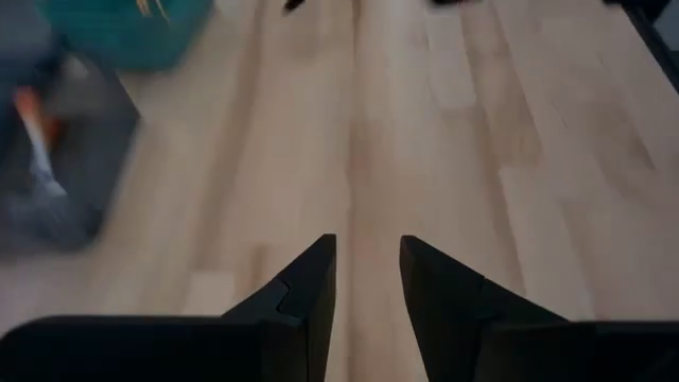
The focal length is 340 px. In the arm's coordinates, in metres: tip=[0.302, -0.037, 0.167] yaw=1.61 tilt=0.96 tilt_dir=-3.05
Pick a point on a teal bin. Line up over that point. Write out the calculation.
Teal bin: pixel (140, 41)
Spot straight below the gripper: (373, 355)
Error right in the image ≈ -0.249 m
Error up in the image ≈ 0.320 m
Image right, in the arm's axes = (cos(yaw), sin(yaw)) = (cos(1.61), sin(1.61)) = (-0.039, 0.999)
Image up, in the arm's axes = (-sin(yaw), cos(yaw)) = (-0.999, -0.039)
Move = error right · image right + error up · image up = -0.249 · (-0.039, 0.999) + 0.320 · (-0.999, -0.039) = (-0.310, -0.261) m
Target = tip + move = (0.302, -0.037) + (-0.310, -0.261) = (-0.008, -0.298) m
Length of the move = √((-0.310)² + (-0.261)²) = 0.405 m
Lined up before moving (within 0.02 m)? 0.405 ≥ 0.02, so no
